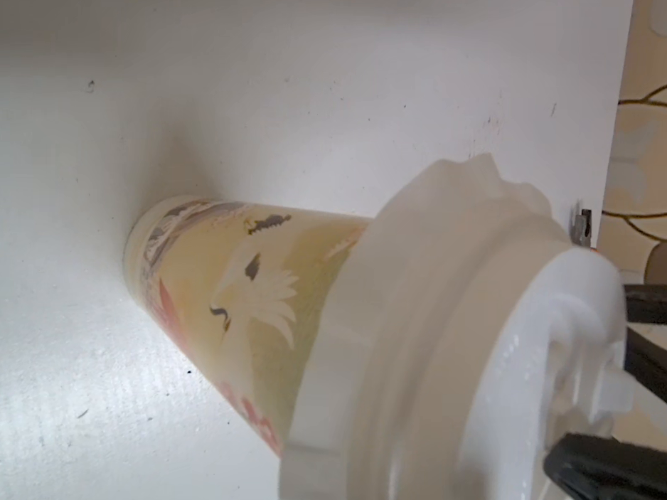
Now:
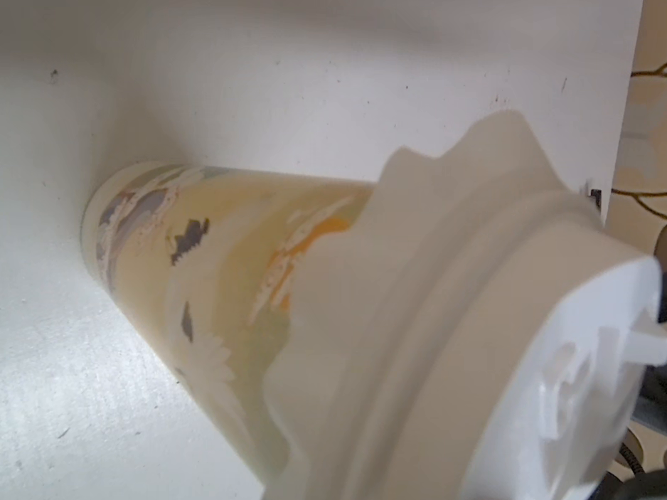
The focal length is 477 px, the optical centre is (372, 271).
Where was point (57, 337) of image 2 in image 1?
[81, 322]
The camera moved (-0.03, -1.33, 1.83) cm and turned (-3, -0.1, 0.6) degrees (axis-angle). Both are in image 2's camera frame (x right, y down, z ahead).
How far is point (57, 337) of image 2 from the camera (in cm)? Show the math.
Same point in image 1: (81, 322)
Lens distortion: small
Without the rotation = (81, 322) rotated by (3, 0.1, -0.6) degrees = (84, 300)
Shift in y = 300 − 337 = -37 px
Pixels from centre = 300 − 271 = 29 px
Depth = (focal length × move down − pixels from centre × move ahead) / shift = (477 × (-1.33) − 29 × 1.83) / (-37) = (-634.41 − 53.07) / (-37) = -687.48 / (-37) = 18.6 cm
